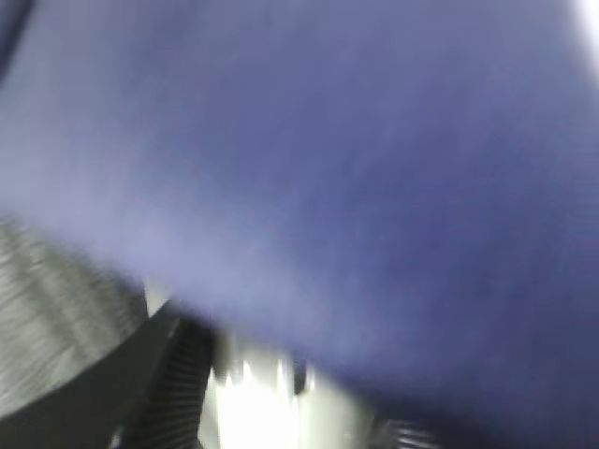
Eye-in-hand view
Between the surface at x=108, y=425 and the surface at x=192, y=357, the lens is nearest to the surface at x=108, y=425.
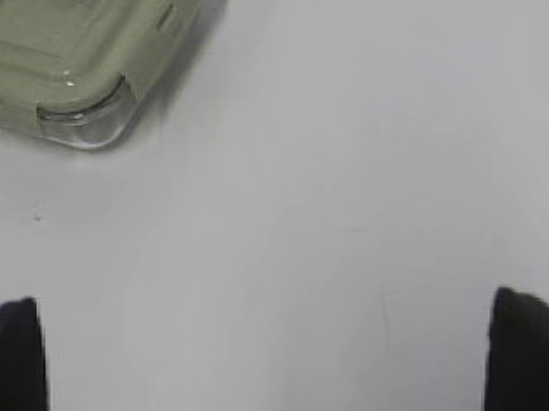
Between the surface at x=39, y=239 and the surface at x=246, y=2, the lens is nearest to the surface at x=39, y=239.
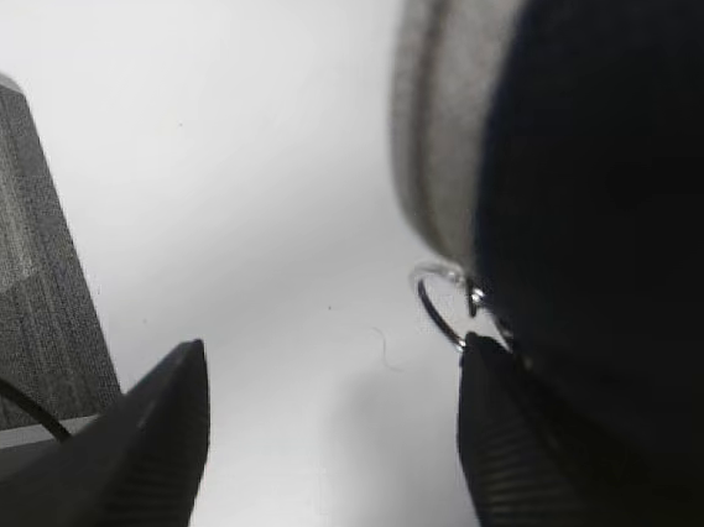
Between the surface at x=386, y=522 and the surface at x=261, y=87, the lens is nearest to the surface at x=386, y=522.
